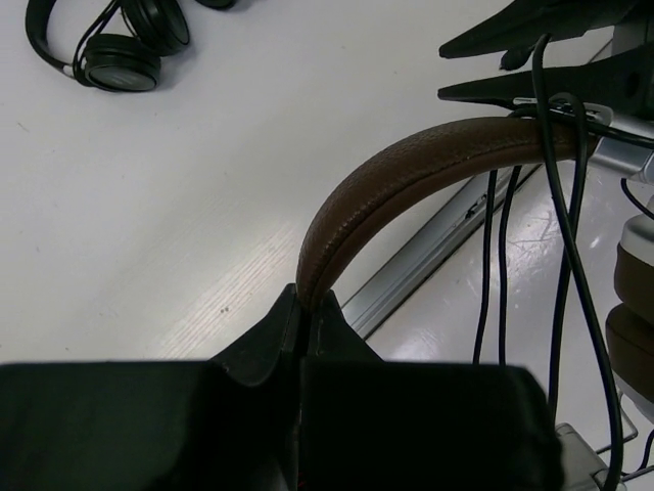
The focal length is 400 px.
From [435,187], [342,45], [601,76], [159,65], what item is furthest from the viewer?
[342,45]

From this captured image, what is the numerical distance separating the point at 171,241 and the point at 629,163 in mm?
401

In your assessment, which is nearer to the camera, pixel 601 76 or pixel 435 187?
pixel 435 187

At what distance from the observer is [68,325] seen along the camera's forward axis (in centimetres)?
42.0

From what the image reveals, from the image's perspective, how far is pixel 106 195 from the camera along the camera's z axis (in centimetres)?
42.4

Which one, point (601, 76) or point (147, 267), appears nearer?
point (601, 76)

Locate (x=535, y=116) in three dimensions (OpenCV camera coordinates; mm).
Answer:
(58, -37, 110)

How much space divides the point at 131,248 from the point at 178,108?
15.6 centimetres

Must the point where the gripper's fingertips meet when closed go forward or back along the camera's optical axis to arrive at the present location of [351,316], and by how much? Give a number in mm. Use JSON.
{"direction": "forward", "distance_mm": 272}

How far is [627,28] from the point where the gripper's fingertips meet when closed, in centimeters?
17.5

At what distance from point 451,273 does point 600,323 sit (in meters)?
0.16

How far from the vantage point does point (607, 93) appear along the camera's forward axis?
13.1 cm

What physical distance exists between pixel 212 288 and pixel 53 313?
0.17 m

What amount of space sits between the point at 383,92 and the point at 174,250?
10.94 inches

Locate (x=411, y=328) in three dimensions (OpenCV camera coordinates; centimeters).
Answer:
(8.7, 8.2, 41.5)

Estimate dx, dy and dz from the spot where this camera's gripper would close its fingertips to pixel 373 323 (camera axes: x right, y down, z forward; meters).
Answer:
(0.055, 0.061, 0.270)

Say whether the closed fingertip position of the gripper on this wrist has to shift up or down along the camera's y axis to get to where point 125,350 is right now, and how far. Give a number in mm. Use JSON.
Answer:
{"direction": "down", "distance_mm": 90}

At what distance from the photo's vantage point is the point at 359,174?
0.11 meters

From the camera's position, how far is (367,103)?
426 millimetres

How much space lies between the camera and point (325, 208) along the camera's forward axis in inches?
4.60

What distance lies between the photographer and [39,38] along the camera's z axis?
41.2cm

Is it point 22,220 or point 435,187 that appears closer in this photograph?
point 435,187

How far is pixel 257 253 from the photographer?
16.63 inches

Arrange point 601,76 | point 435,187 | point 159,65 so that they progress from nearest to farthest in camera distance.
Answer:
point 435,187
point 601,76
point 159,65

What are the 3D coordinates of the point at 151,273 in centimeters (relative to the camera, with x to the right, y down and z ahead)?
(-18.5, 2.6, 42.2)

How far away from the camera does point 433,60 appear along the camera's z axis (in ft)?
1.40

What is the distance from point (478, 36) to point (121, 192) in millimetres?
376
